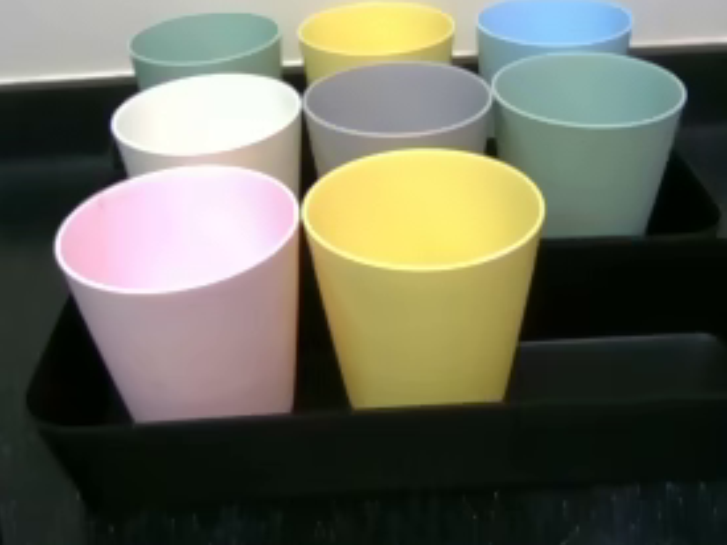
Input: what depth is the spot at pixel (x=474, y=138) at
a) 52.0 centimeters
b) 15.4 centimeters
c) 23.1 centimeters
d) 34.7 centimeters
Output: d)
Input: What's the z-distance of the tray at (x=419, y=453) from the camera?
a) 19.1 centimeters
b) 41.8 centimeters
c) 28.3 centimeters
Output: c)
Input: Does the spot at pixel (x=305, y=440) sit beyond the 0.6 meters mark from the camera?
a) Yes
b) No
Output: b)
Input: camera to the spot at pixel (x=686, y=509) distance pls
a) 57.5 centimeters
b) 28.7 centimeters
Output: b)
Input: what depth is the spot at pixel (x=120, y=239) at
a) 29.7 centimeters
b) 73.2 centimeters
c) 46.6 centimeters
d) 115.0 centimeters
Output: a)
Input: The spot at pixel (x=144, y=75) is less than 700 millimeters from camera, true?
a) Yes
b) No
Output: a)
